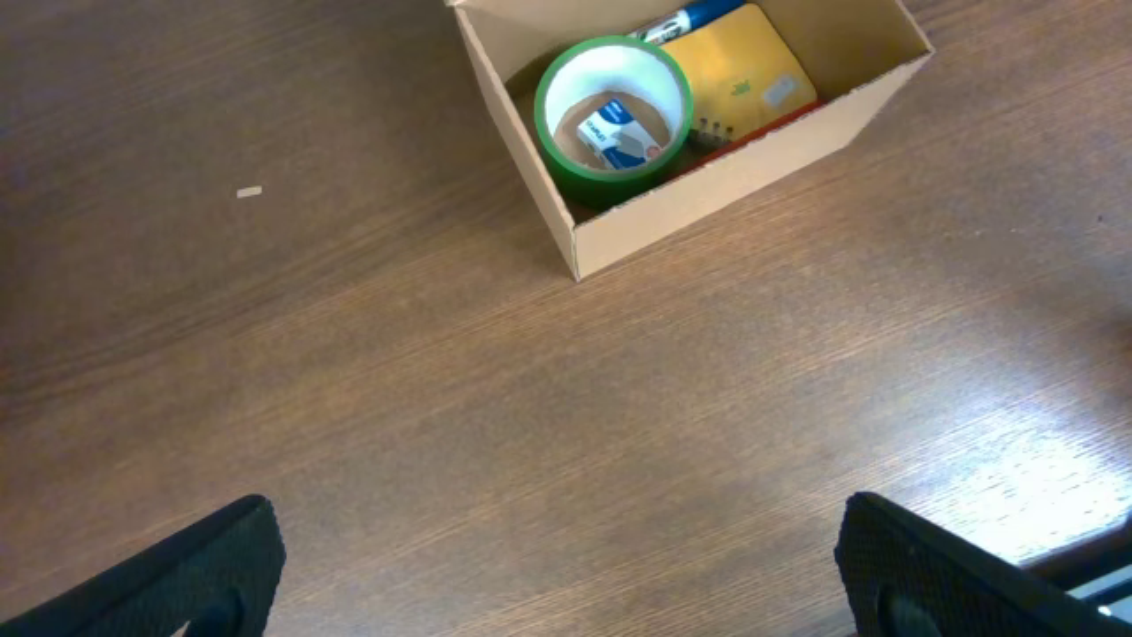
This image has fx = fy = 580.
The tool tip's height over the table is 25 centimeters.
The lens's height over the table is 35 centimeters.
